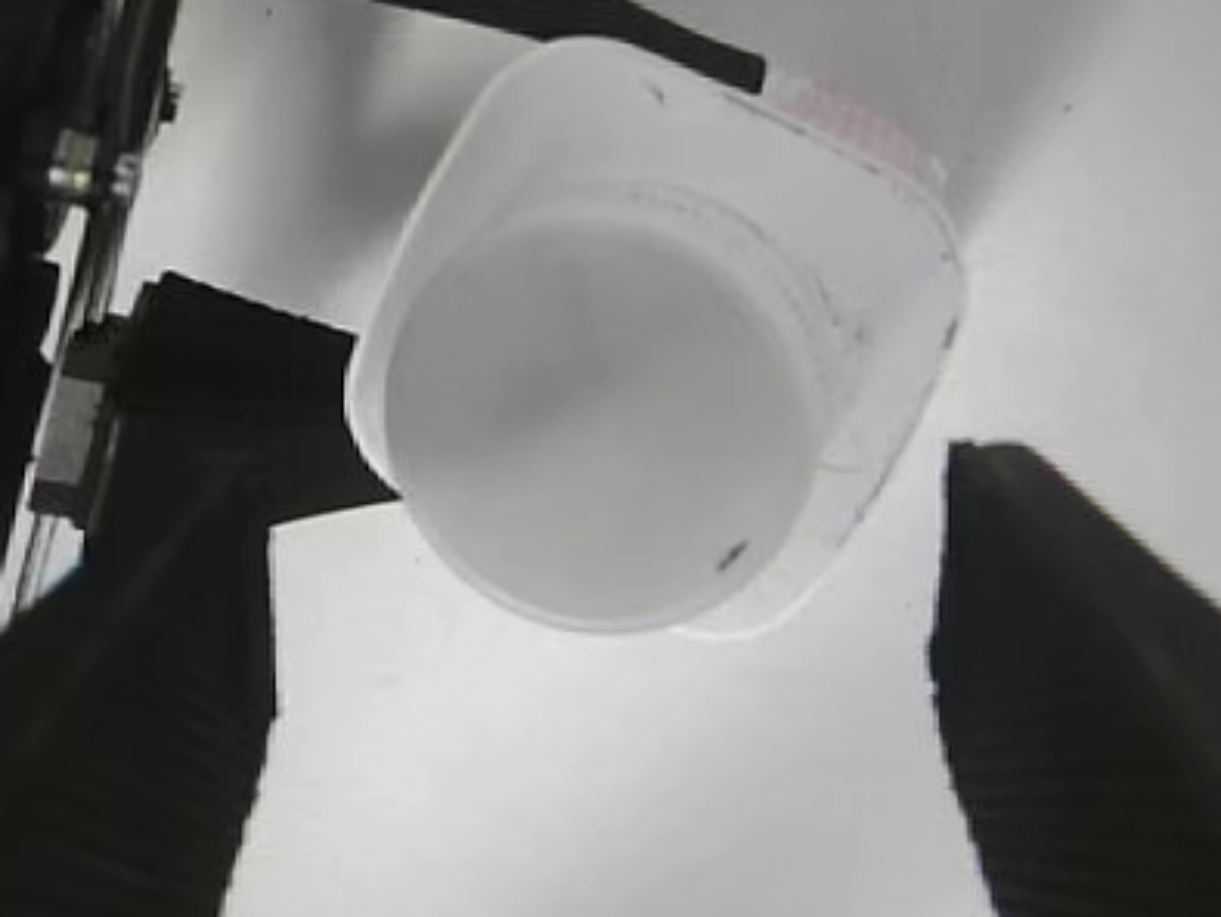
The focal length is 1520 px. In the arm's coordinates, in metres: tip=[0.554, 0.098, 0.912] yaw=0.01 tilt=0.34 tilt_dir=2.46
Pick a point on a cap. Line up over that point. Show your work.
Cap: at (587, 407)
Where the gripper would land: (639, 509)
Error right in the image ≈ -0.005 m
Error up in the image ≈ 0.009 m
Image right, in the arm's axes = (cos(yaw), sin(yaw)) = (cos(0.01), sin(0.01)) = (1.000, 0.010)
Image up, in the arm's axes = (-sin(yaw), cos(yaw)) = (-0.010, 1.000)
Move = error right × image right + error up × image up = -0.005 × (1.000, 0.010) + 0.009 × (-0.010, 1.000) = (-0.005, 0.009) m
Target = tip + move = (0.554, 0.098) + (-0.005, 0.009) = (0.549, 0.107) m
Distance to move = √((-0.005)² + 0.009²) = 0.010 m
Lined up before the move (within 0.02 m)? 0.010 < 0.02, so yes
